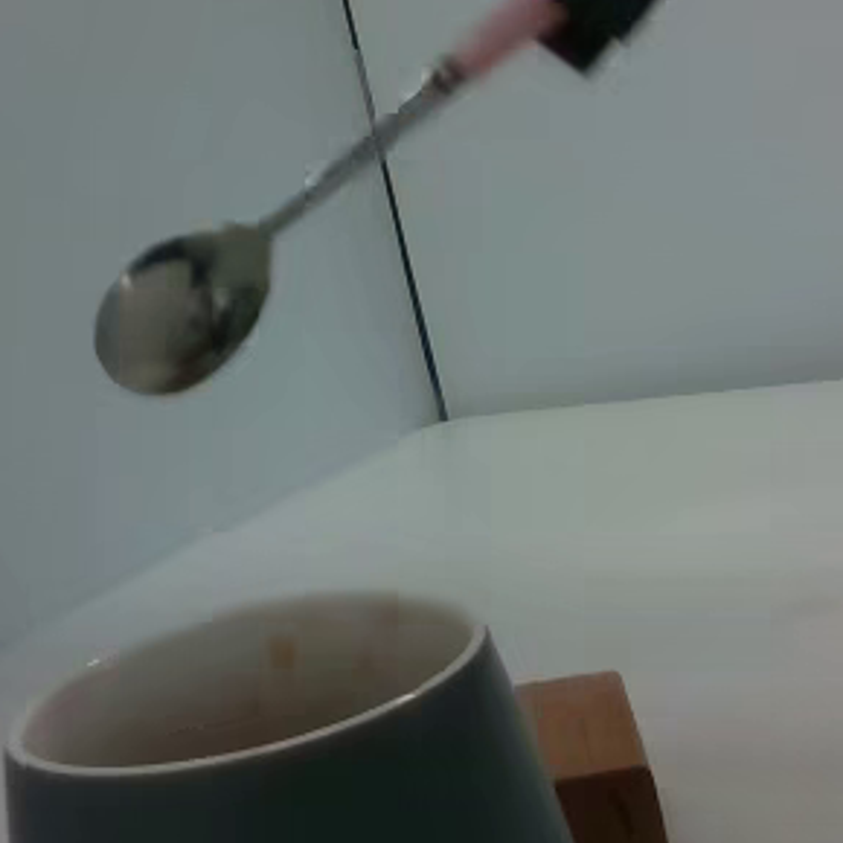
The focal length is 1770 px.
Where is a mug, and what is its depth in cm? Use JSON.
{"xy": [292, 795], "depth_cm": 24.6}
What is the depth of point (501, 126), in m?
0.951
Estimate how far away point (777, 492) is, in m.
0.669
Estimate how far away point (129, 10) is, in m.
0.858
